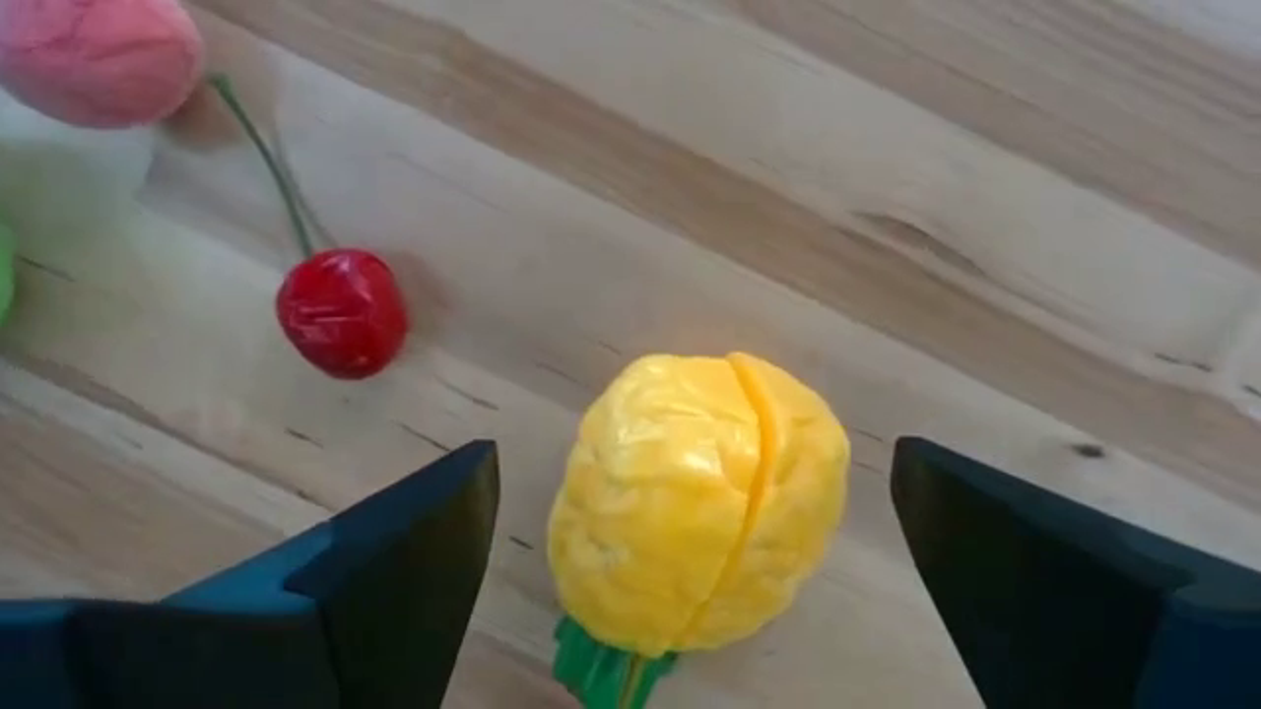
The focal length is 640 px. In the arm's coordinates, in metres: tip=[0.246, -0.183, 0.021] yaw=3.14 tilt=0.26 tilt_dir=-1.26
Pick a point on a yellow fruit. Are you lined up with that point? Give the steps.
Yellow fruit: pixel (702, 501)
Spot straight below the gripper: (702, 466)
Offset right in the picture: about -0.001 m
Offset up in the picture: about 0.000 m
Picture right, in the arm's axes = (cos(yaw), sin(yaw)) = (cos(3.14), sin(3.14)) = (-1.000, 0.002)
Picture up, in the arm's axes = (-sin(yaw), cos(yaw)) = (-0.002, -1.000)
Move = offset right * picture right + offset up * picture up = -0.001 * (-1.000, 0.002) + 0.000 * (-0.002, -1.000) = (0.001, 0.000) m
New position = tip + move = (0.246, -0.183) + (0.001, 0.000) = (0.247, -0.183) m
Distance to move = sqrt(0.001^2 + 0.000^2) = 0.001 m
Lined up (within 0.02 m)? 0.001 < 0.02, so yes
